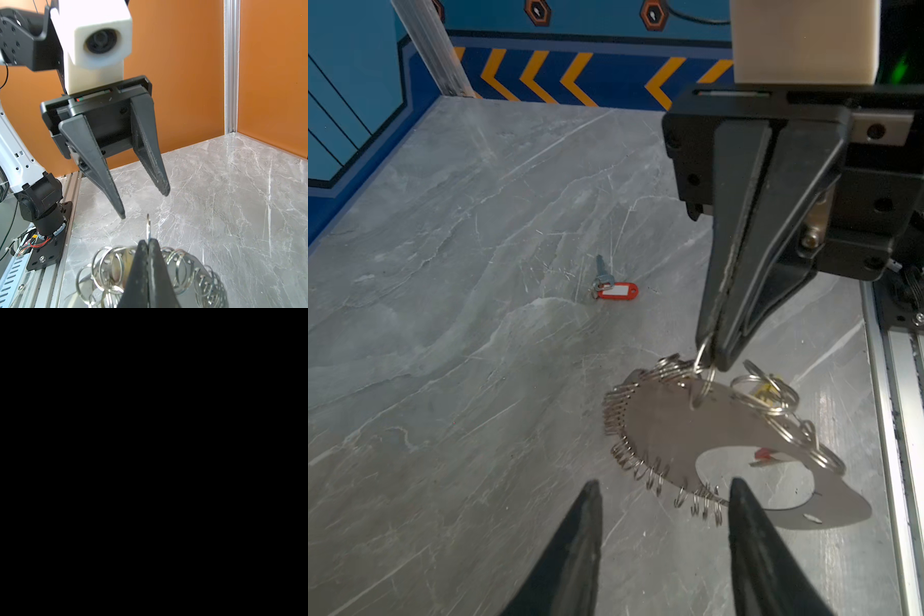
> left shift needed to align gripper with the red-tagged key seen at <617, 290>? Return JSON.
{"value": true}
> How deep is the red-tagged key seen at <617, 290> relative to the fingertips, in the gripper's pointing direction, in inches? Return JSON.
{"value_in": 12.2}
